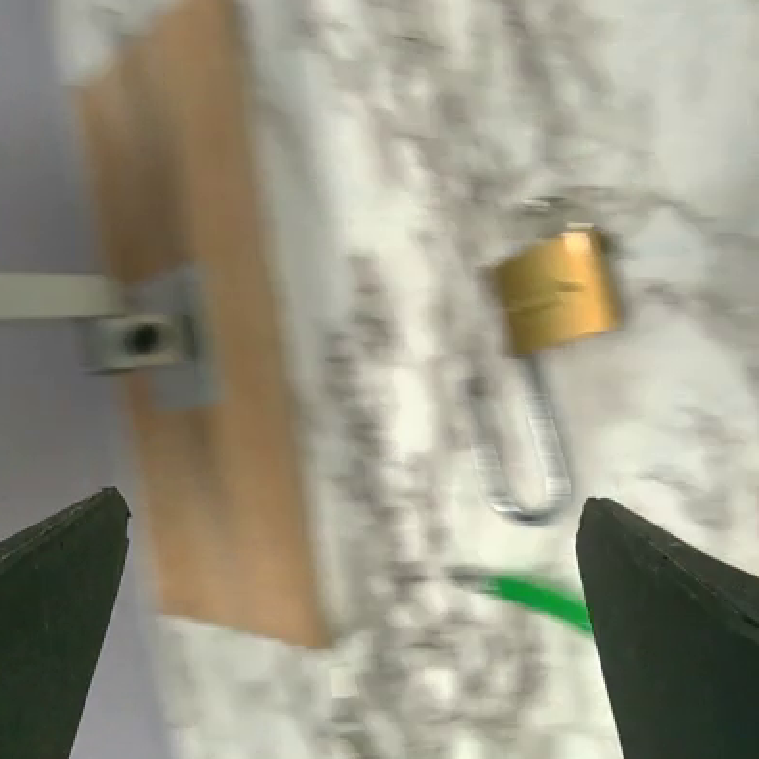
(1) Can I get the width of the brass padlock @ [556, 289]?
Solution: about 5.1cm
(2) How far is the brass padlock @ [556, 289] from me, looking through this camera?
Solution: about 33.1cm
